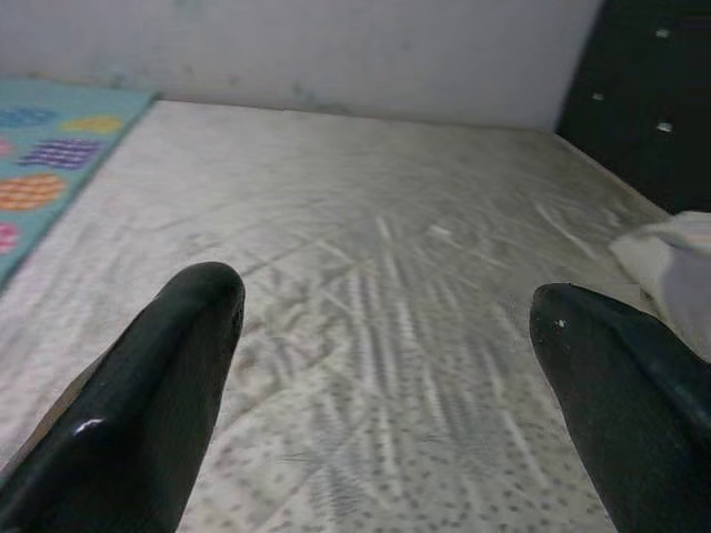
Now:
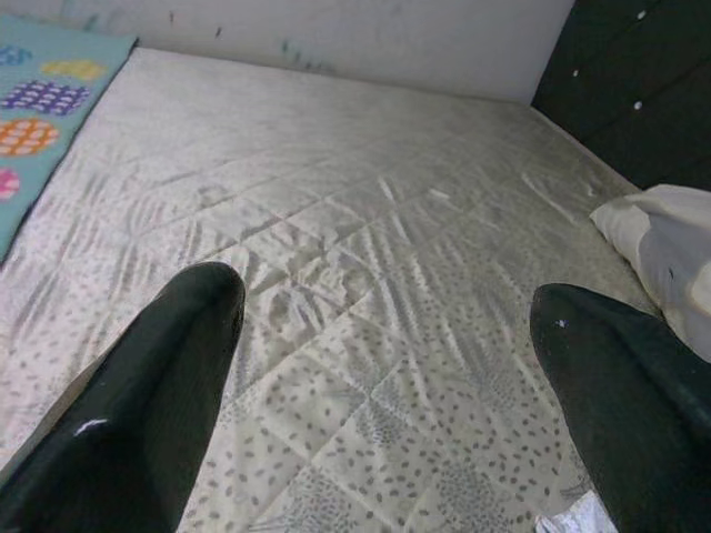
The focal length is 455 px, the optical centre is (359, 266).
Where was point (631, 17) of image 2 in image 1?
[652, 35]
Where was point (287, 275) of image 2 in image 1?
[262, 324]
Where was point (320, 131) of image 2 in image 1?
[323, 171]
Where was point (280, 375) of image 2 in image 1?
[235, 436]
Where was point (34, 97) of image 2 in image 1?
[51, 153]
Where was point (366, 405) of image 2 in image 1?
[322, 472]
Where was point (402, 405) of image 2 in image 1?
[364, 472]
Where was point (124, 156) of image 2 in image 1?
[122, 206]
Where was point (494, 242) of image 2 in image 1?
[496, 281]
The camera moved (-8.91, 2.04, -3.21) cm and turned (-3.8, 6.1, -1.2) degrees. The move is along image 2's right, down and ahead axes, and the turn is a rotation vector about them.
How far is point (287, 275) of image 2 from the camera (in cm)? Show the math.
Same point in image 1: (262, 324)
Lens distortion: small
With the camera's turn undone = (262, 324) rotated by (3.8, -6.1, 1.2) degrees = (210, 292)
Shift in x = 210 - 287 = -77 px
Pixels from centre = 210 - 359 = -149 px
Depth = (focal length × move right - pixels from centre × move ahead) / shift = (455 × (-8.91) - (-149) × (-3.21)) / (-77) = (-4054.05 - 478.29) / (-77) = -4532.34 / (-77) = 58.9 cm
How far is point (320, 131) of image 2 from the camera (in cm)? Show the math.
Same point in image 1: (323, 171)
Lens distortion: small
With the camera's turn undone = (323, 171) rotated by (3.8, -6.1, 1.2) degrees = (275, 136)
Shift in x = 275 - 320 = -45 px
Pixels from centre = 275 - 359 = -84 px
Depth = (focal length × move right - pixels from centre × move ahead) / shift = (455 × (-8.91) - (-84) × (-3.21)) / (-45) = (-4054.05 - 269.64) / (-45) = -4323.69 / (-45) = 96.1 cm
